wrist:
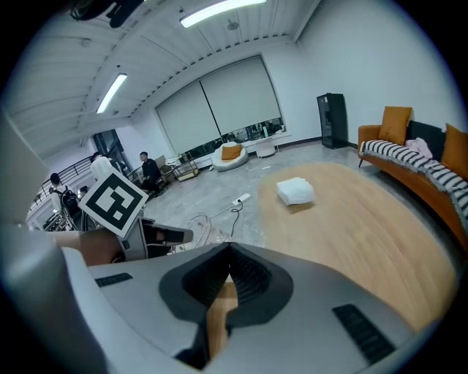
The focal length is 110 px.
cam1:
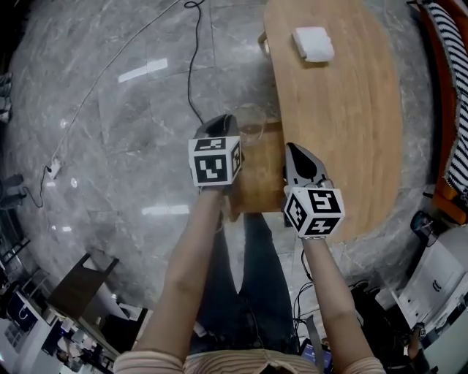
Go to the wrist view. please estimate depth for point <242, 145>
About 9ft
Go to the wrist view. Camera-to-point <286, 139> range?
About 8ft
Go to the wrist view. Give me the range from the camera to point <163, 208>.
About 6ft
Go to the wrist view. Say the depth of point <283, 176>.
About 2ft
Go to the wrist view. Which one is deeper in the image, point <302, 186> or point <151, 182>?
Point <151, 182>
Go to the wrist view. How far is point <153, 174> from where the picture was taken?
About 9ft
